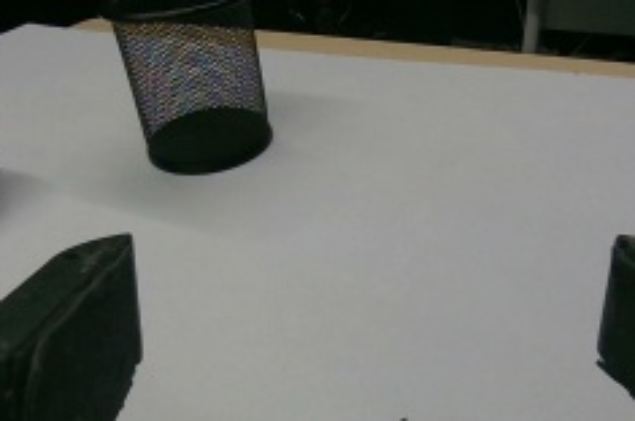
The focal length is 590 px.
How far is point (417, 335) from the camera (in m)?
0.24
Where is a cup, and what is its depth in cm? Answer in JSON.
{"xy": [176, 17], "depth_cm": 30.3}
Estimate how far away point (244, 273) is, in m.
0.28
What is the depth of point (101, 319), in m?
0.08
